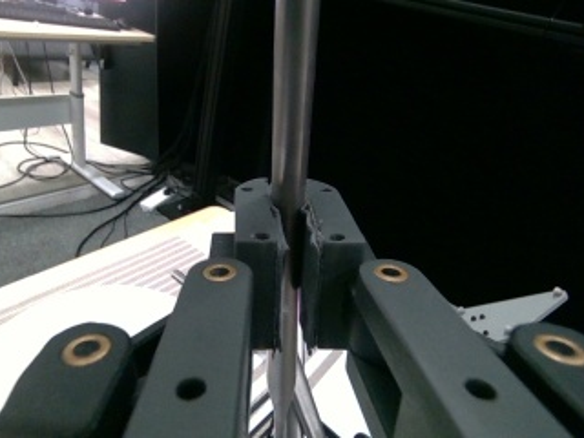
Which one is more distant from the lens: the surface at (491, 42) or the thin metal rod at (292, 101)?

the surface at (491, 42)

Range to the surface at (234, 55) in inches? A rough figure will do.

around 61 inches

From the camera, how far is the surface at (327, 333) in inches? A rough figure will do.

around 3 inches

Estimate how far from the lens the surface at (199, 212) is. Give it in inches. A rough figure will do.

around 26 inches

the camera and the surface at (376, 132) more than 20 inches apart?

yes

What's the depth of the surface at (451, 232) in this frame in inches? A rough figure will do.

around 49 inches

